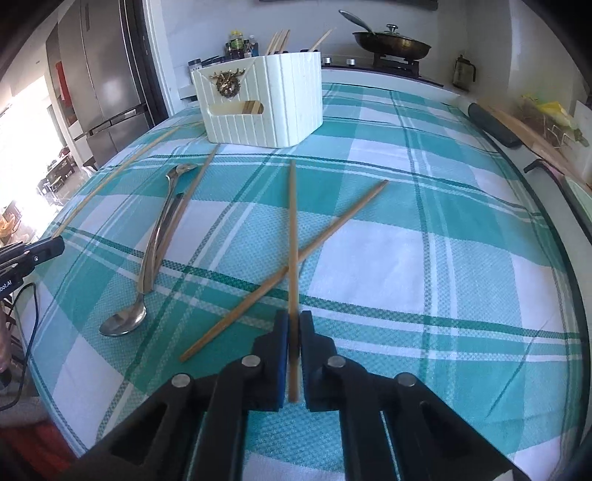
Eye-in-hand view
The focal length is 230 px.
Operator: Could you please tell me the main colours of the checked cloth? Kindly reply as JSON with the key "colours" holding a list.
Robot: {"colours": ["teal", "white"]}
Operator: Determine whether the spot seen at <148, 266> is located at a distance greater than 0.08 meters from the camera. Answer in JSON.
Robot: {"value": true}
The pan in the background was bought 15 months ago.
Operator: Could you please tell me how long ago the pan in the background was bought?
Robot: The pan was bought 15 months ago.
Operator: If you stretched a string from the ribbed cream holder seen at <266, 100> straight to the spot seen at <148, 266>, how long would it be (meters)? Round it. Answer in JSON.
Robot: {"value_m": 0.22}
Operator: Estimate how far from the lens point <112, 167> is. Answer in meters. Round it. Answer in JSON.
Robot: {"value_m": 0.34}
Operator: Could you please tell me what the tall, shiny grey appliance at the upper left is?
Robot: It is a refrigerator.
Operator: Between the ribbed cream holder seen at <266, 100> and point <407, 111>, which is further from where the shot was taken? Answer in JSON.
Robot: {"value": "point <407, 111>"}
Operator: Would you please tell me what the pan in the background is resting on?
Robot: The pan is resting on a stove.
